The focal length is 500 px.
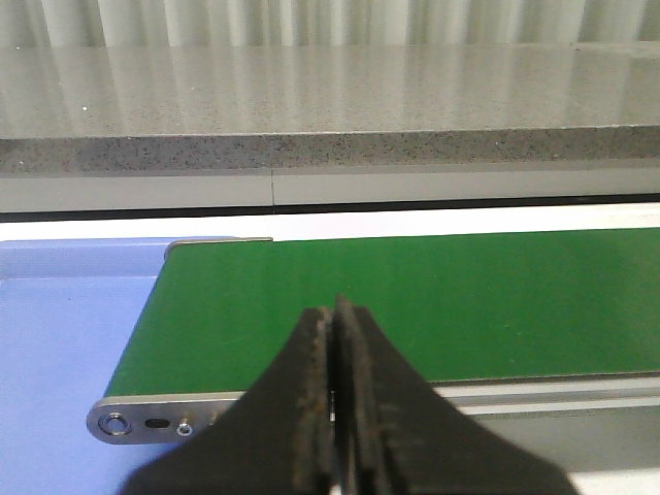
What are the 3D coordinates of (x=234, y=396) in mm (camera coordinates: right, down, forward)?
(-47, 84, 248)

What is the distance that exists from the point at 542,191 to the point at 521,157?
63mm

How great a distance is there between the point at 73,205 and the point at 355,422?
579 millimetres

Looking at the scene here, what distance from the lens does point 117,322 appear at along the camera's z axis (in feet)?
1.331

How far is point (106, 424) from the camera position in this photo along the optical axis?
0.252m

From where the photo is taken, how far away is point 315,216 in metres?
0.579

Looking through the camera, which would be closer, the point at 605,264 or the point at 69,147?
the point at 605,264

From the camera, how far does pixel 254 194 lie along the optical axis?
0.583m

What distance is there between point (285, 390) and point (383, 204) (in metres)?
0.524

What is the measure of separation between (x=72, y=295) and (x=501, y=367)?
1.167 ft

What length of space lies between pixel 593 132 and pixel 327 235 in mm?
307

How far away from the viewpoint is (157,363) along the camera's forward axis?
0.890 feet

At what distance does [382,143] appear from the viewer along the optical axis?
544mm

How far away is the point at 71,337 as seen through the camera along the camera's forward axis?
39.1cm

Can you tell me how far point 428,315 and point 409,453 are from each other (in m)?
0.248

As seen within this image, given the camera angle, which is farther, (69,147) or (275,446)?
(69,147)

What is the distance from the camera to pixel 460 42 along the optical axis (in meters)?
1.035

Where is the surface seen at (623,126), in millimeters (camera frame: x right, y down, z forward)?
(313, -105, 546)

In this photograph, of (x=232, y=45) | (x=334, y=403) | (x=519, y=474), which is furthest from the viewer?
(x=232, y=45)

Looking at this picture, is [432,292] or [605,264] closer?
[432,292]

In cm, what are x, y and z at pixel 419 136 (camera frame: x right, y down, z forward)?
(9.5, -9.4, 54.1)

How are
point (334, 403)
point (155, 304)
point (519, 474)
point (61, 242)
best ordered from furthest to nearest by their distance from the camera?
1. point (61, 242)
2. point (155, 304)
3. point (334, 403)
4. point (519, 474)

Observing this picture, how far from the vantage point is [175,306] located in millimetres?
315
